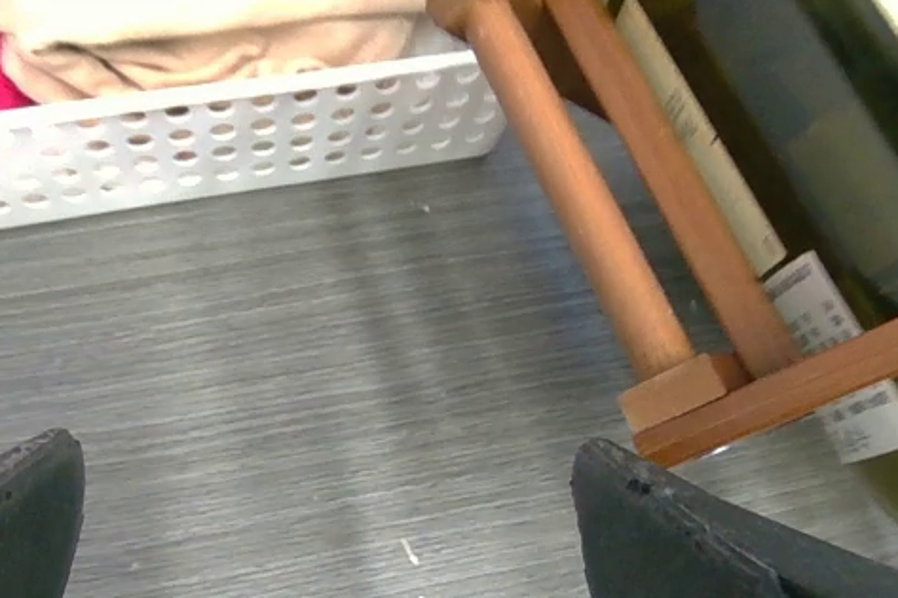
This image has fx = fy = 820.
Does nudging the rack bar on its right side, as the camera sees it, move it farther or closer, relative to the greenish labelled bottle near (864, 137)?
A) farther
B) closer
A
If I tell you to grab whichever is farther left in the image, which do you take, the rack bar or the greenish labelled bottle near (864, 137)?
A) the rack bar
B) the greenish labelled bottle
A
